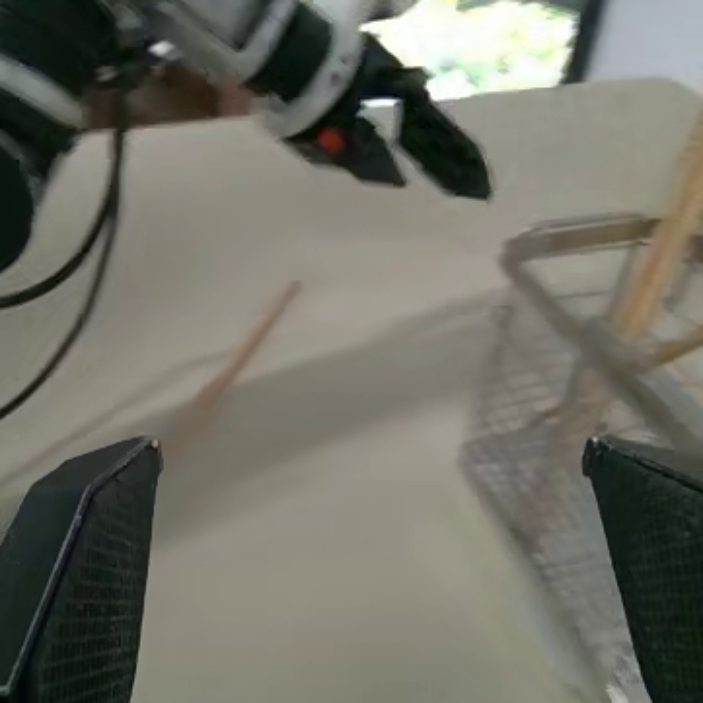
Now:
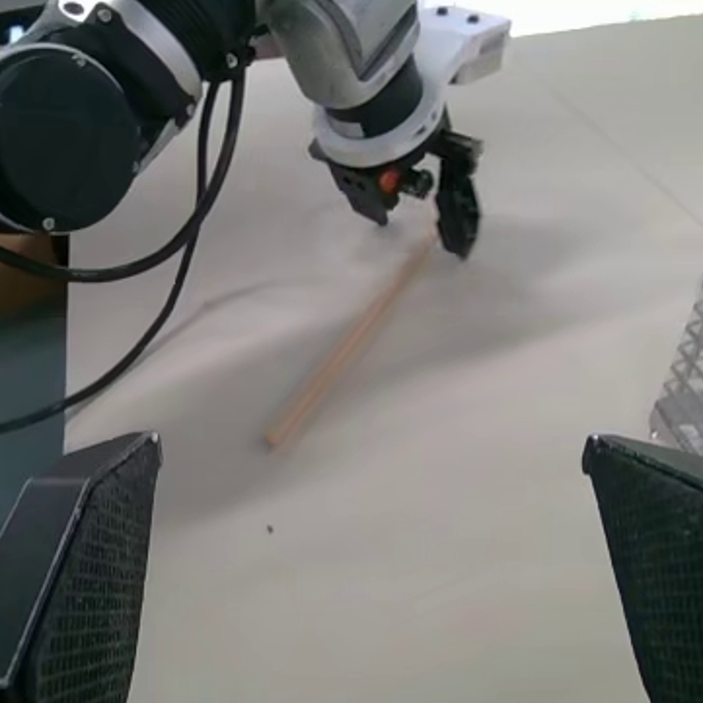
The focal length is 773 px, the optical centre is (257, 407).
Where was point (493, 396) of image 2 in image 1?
[336, 443]
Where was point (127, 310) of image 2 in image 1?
[3, 372]
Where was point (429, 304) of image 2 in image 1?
[282, 361]
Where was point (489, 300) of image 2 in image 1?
[336, 356]
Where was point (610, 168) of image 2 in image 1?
[444, 234]
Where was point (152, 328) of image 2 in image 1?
[27, 389]
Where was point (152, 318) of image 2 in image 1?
[27, 379]
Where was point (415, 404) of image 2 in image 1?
[268, 452]
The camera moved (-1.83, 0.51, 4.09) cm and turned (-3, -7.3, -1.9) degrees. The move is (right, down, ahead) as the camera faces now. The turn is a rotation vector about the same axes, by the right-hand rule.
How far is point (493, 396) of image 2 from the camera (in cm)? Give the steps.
Match in image 1: (336, 443)
Lens distortion: small
Without the rotation = (336, 443) rotated by (3, 7.3, 1.9) degrees = (437, 407)
Parallax in x = 437 - 493 = -56 px
Pixels from centre = 437 - 257 = 180 px
Depth = (focal length × move right - pixels from centre × move ahead) / parallax = (773 × (-1.83) - 180 × 4.09) / (-56) = (-1414.59 - 736.2) / (-56) = -2150.79 / (-56) = 38.4 cm
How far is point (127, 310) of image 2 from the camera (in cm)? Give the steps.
Match in image 1: (3, 372)
Lens distortion: small
Without the rotation = (3, 372) rotated by (3, 7.3, 1.9) degrees = (109, 326)
Parallax in x = 109 - 127 = -18 px
Pixels from centre = 109 - 257 = -148 px
Depth = (focal length × move right - pixels from centre × move ahead) / parallax = (773 × (-1.83) - (-148) × 4.09) / (-18) = (-1414.59 - (-605.32)) / (-18) = -809.27 / (-18) = 45.0 cm
